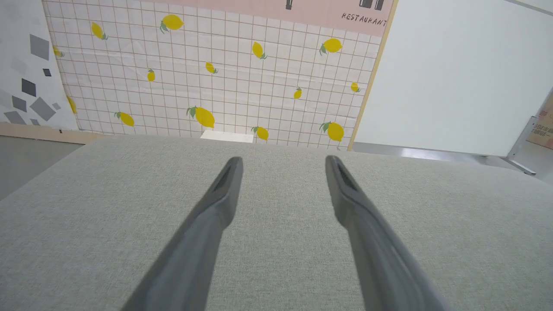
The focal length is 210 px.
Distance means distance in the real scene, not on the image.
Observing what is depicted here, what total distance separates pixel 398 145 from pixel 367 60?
2.060ft

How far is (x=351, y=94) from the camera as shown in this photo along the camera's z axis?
2.985 ft

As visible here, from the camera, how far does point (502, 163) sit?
131.6cm

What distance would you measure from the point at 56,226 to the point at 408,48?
1.281m

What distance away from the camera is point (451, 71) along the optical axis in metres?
1.039

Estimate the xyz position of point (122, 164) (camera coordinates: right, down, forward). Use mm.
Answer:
(-251, 27, 346)

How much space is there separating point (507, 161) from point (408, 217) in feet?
5.360

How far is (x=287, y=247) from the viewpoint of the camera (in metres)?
0.237

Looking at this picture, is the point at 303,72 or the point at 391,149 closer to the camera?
the point at 303,72

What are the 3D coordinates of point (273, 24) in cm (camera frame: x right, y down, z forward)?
(-0.7, -45.3, 77.7)

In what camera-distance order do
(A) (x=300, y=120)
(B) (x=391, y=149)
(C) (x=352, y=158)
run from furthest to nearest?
1. (B) (x=391, y=149)
2. (A) (x=300, y=120)
3. (C) (x=352, y=158)

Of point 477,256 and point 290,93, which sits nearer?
point 477,256

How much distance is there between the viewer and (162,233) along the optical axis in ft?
0.774

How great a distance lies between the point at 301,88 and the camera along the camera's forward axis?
893 millimetres

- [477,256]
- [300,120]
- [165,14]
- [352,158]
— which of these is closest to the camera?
[477,256]

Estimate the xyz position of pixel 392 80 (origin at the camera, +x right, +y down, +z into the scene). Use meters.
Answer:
(0.589, -0.341, 1.055)

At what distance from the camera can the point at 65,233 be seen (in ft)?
0.730

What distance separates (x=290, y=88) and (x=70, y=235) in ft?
2.647

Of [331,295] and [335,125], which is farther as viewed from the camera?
[335,125]

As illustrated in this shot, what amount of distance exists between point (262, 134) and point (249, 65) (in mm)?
305

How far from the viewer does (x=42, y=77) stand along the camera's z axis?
823 mm

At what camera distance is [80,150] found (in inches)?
14.84
